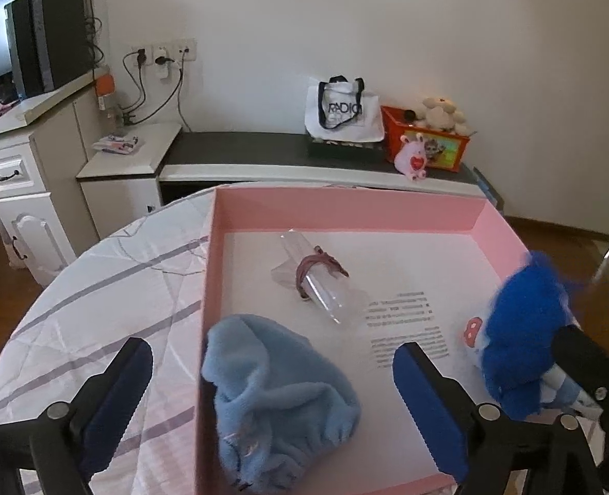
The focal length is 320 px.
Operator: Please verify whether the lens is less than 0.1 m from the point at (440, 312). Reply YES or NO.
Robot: NO
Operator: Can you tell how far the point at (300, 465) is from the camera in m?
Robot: 0.138 m
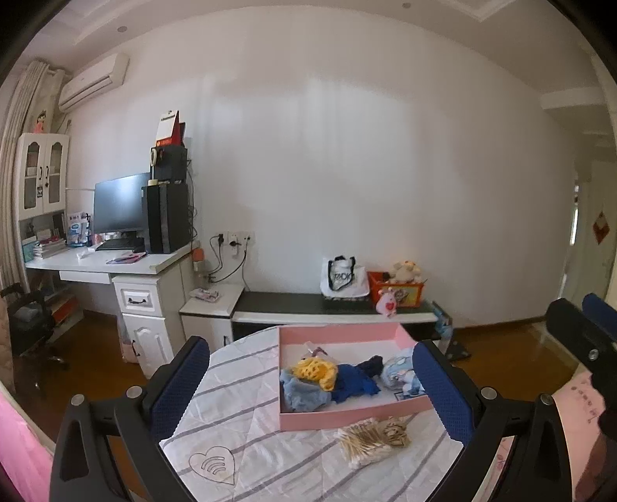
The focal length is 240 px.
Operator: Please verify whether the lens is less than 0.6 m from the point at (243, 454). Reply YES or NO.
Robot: YES
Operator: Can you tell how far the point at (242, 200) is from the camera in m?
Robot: 1.392 m
